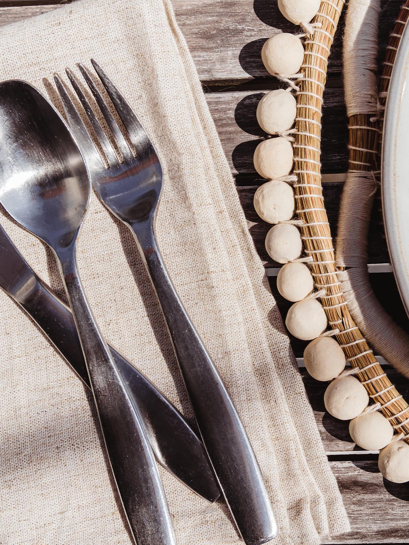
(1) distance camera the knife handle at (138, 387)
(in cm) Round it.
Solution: 22 centimeters
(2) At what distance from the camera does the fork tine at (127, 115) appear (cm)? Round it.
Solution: 23 centimeters
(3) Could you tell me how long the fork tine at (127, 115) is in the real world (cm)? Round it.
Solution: 4 centimeters
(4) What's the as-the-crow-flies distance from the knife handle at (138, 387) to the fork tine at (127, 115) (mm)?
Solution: 108 millimeters
